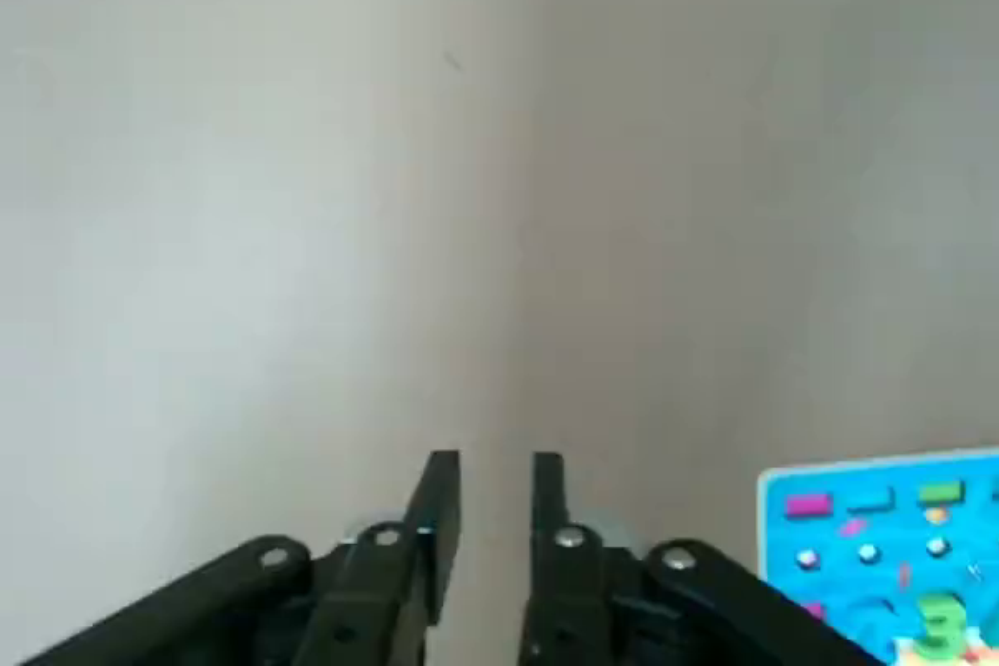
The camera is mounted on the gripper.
Report the distance the pink block at (817, 504) lies ahead of the fingertips along the gripper's heading. In cm, please. Looks like 16.6 cm.
how far ahead of the gripper tips is the board at (923, 554) along its axis
In cm, please. That'd be 17.0 cm.
How far is the pink block at (817, 504) from the tool's pointing line, up or down, in the wrist camera image? In cm, please. 8.8 cm down in the tool frame.
Is the board at (923, 554) left or right of the robot hand? I'm going with right.
On which side, left or right, of the fingers is the pink block at (817, 504)? From what I can see, right.
